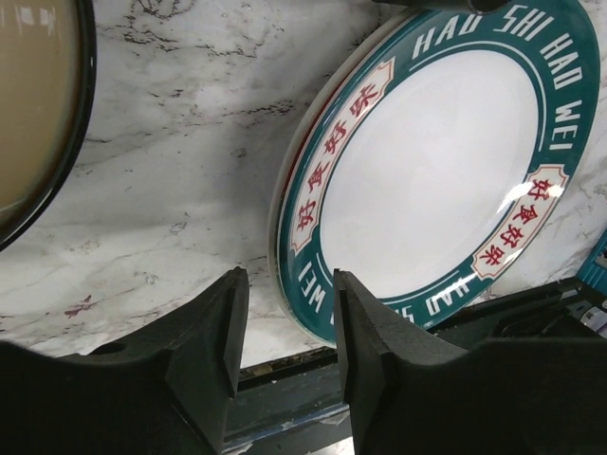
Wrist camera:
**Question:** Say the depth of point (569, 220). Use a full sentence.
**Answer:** The range from the camera to point (569, 220) is 343 mm.

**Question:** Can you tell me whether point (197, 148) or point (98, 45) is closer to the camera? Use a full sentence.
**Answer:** Comparing how far point (197, 148) and point (98, 45) are from the camera, the nearer is point (98, 45).

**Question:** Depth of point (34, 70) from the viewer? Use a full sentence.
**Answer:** Along the camera's viewing axis, point (34, 70) is 119 mm out.

